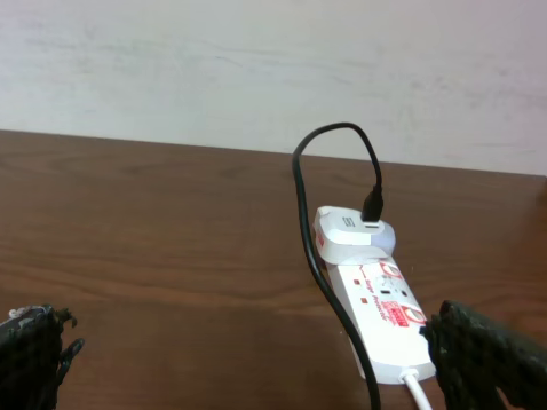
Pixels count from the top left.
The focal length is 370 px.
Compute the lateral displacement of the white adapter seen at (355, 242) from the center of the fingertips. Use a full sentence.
The arm's lateral step to align the jaws with the white adapter seen at (355, 242) is 10.5 centimeters to the right.
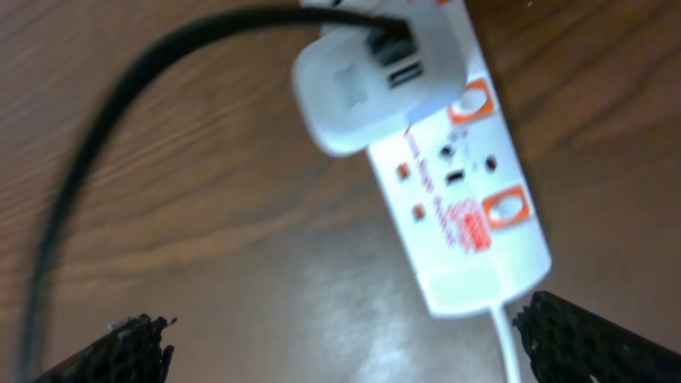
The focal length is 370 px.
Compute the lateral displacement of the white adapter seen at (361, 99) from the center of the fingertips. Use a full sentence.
The arm's lateral step to align the jaws with the white adapter seen at (361, 99) is 1.4 centimeters to the right.
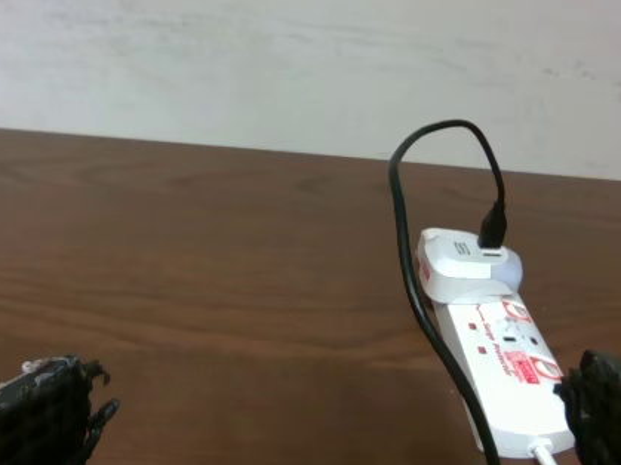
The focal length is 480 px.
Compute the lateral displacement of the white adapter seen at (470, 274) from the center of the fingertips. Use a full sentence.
The arm's lateral step to align the jaws with the white adapter seen at (470, 274) is 10.5 centimeters to the right.
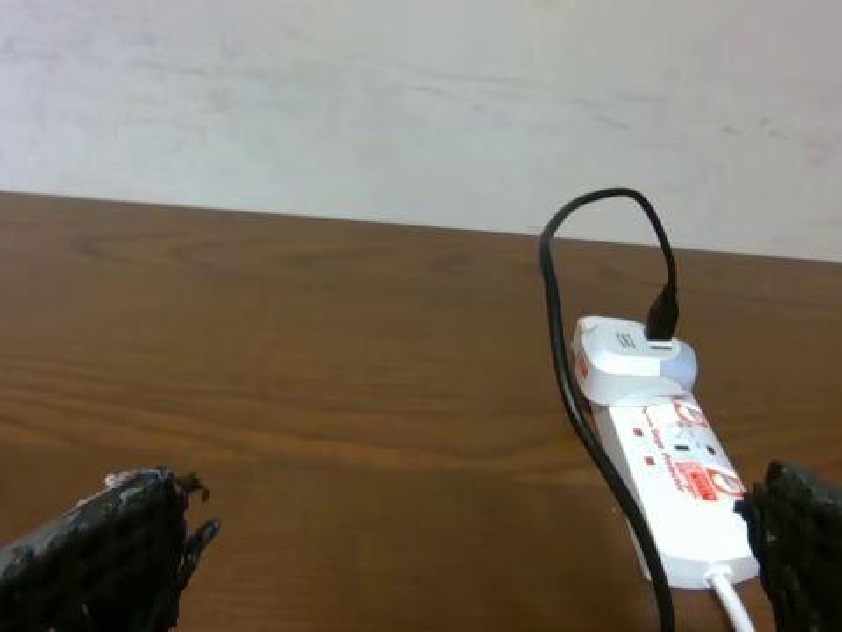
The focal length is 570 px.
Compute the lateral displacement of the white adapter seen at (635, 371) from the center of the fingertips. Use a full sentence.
The arm's lateral step to align the jaws with the white adapter seen at (635, 371) is 10.5 centimeters to the right.
